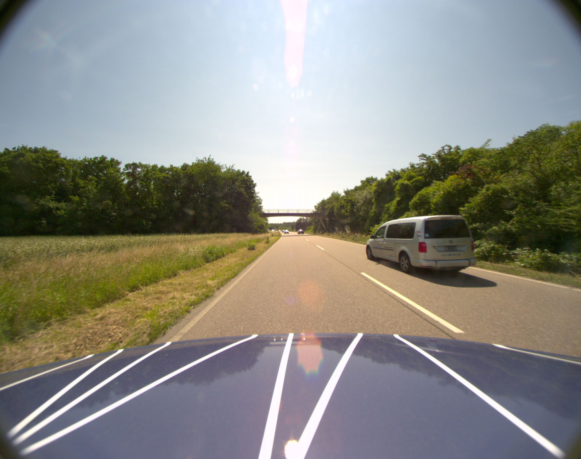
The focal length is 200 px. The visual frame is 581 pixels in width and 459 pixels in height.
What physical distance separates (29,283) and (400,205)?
25043 millimetres

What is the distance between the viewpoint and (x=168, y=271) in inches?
277

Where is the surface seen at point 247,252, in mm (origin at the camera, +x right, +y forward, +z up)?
(-3338, 15467, -1538)

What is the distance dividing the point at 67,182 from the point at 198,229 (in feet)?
87.5

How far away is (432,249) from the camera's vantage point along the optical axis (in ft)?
17.5

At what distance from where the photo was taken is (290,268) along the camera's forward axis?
868 cm

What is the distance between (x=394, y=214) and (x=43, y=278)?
24091mm

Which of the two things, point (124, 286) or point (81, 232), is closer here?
point (124, 286)

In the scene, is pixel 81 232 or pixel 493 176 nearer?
pixel 493 176

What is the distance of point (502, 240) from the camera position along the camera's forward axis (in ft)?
12.7

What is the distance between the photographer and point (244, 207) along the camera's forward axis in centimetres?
4296

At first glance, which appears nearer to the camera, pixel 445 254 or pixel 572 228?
pixel 445 254

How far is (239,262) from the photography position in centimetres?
1047

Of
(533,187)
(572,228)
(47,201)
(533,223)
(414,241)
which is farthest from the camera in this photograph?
(47,201)

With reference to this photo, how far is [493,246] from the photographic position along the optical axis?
12.9 feet

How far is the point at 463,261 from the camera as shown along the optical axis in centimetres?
439

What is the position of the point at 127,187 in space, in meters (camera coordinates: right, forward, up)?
(-30.36, 37.72, 8.26)

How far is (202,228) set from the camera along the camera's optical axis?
40.3m

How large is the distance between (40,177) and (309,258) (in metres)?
50.8

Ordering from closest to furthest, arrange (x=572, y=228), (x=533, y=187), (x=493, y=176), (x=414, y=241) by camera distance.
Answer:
(x=414, y=241), (x=572, y=228), (x=533, y=187), (x=493, y=176)

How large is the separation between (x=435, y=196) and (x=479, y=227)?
1334cm

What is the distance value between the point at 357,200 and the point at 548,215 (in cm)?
2376

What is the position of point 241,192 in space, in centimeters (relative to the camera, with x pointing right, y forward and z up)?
(-1124, 4525, 875)
